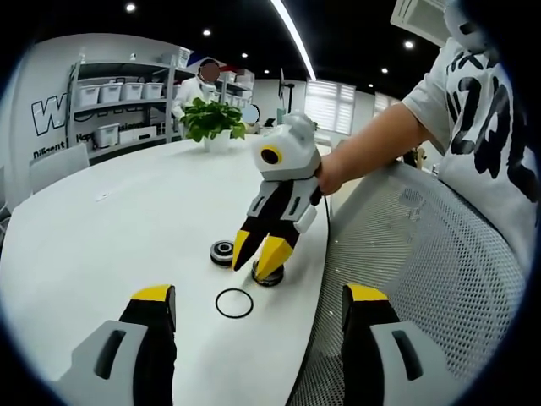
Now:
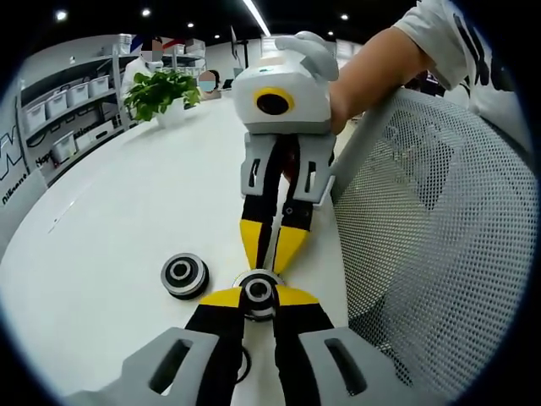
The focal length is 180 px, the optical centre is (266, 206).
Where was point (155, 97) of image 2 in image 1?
[208, 124]
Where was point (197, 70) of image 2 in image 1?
[243, 101]
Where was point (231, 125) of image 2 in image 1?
hidden
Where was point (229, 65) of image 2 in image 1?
[273, 105]
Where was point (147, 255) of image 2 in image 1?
[197, 238]
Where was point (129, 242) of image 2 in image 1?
[183, 228]
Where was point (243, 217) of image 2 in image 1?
moved
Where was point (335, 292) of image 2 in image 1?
[313, 282]
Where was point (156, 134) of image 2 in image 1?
[201, 155]
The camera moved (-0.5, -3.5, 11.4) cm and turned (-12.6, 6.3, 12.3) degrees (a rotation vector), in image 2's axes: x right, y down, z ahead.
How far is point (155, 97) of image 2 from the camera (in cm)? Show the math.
In image 1: (208, 124)
Lens distortion: too large to triangulate
Depth by eye ≈ 54.5 cm
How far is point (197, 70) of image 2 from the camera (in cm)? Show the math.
In image 1: (243, 101)
Lens distortion: too large to triangulate
Depth by eye ≈ 293.3 cm
